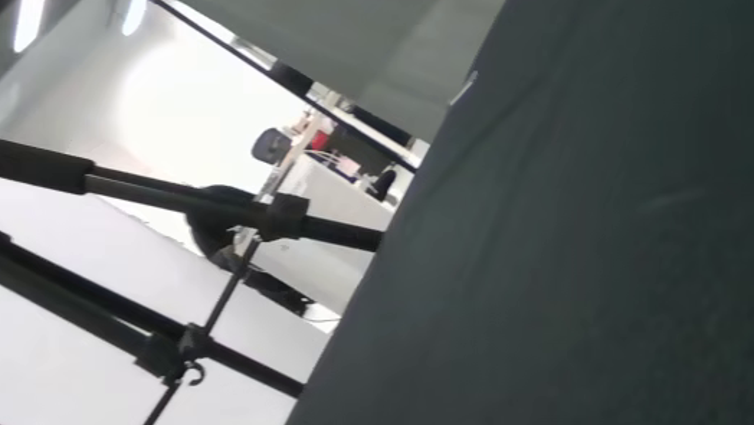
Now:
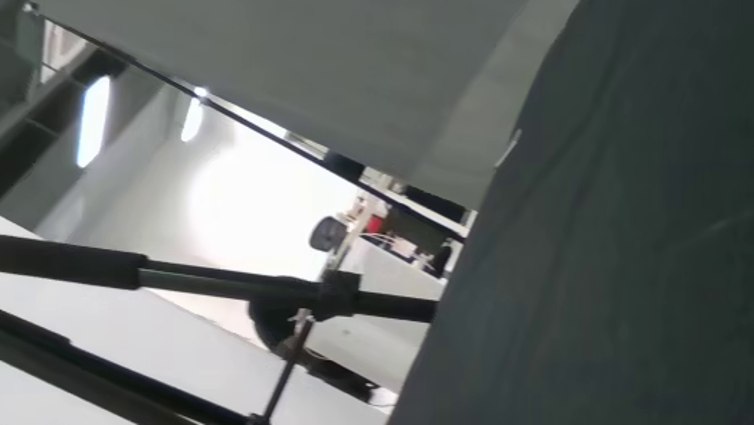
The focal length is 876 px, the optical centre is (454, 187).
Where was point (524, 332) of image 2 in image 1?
[469, 275]
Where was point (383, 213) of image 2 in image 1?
[329, 130]
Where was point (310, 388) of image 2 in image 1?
[246, 299]
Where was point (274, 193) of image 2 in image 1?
[217, 98]
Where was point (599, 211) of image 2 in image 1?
[550, 169]
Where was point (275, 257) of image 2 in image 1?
[214, 163]
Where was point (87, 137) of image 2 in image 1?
[24, 21]
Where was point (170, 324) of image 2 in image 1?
[105, 224]
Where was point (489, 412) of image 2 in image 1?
[430, 348]
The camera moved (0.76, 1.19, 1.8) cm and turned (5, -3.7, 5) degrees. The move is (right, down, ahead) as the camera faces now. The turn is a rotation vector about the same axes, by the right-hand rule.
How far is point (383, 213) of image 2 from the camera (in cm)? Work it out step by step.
In image 1: (329, 130)
Lens distortion: small
Corrected for the turn = (329, 130) rotated by (-5, 3.7, -5) degrees = (385, 215)
Shift in x = 385 - 383 = 2 px, too small to triangulate
Depth by eye ≈ 660.8 cm
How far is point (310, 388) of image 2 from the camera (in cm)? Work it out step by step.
In image 1: (246, 299)
Lens distortion: small
Corrected for the turn = (246, 299) rotated by (-5, 3.7, -5) degrees = (316, 391)
Shift in x = 316 - 310 = 6 px, too small to triangulate
Depth by eye ≈ 270.5 cm
